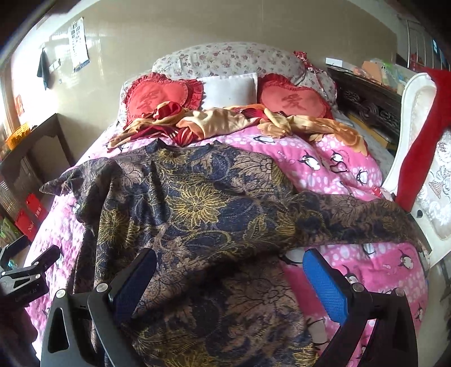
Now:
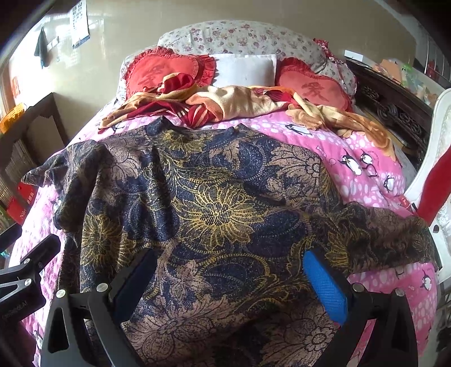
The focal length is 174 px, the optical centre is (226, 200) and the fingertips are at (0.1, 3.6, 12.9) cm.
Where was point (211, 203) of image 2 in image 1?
[191, 196]
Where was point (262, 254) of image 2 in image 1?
[226, 229]
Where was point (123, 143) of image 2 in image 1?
[129, 159]
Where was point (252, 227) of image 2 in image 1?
[218, 211]
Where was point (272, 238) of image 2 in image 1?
[234, 218]
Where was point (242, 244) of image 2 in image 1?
[213, 223]
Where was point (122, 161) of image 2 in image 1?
[129, 172]
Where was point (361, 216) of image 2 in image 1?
[313, 200]
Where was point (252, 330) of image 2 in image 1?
[220, 284]
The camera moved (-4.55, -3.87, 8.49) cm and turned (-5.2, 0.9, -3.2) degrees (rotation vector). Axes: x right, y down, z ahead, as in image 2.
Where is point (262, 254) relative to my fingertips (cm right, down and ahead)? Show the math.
In image 1: (226, 229)
Lens distortion: small
With the camera's turn undone = (226, 229) rotated by (5.2, -0.9, 3.2) degrees = (222, 213)
Parallax in y = 213 - 254 = -41 px
Pixels from centre = 213 - 200 = 13 px
Depth = (focal length * move down - pixels from centre * move ahead) / parallax = (174 * (-3.87) - 13 * 8.49) / (-41) = (-673.38 - 110.37) / (-41) = -783.75 / (-41) = 19.1 cm
Right of the camera ~ 4.0 cm
Down from the camera ~ 6.2 cm
From the fingertips = (right, down, depth) - fingertips = (4.0, 6.2, 19.1) - (0.1, 3.6, 12.9) = (3.9, 2.6, 6.2) cm
Between the fingers? no
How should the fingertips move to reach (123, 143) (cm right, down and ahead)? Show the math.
In image 1: (129, 159)
Lens distortion: too large to triangulate
Estimated depth ~ 24.0 cm
Right of the camera ~ -17.1 cm
Down from the camera ~ -9.3 cm
From the fingertips = (right, down, depth) - fingertips = (-17.1, -9.3, 24.0) - (0.1, 3.6, 12.9) = (-17.2, -12.9, 11.1) cm
Between the fingers? no
